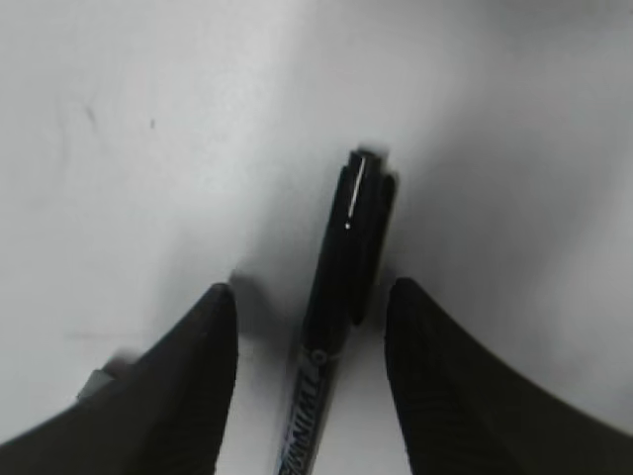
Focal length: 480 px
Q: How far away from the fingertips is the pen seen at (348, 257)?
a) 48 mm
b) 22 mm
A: b
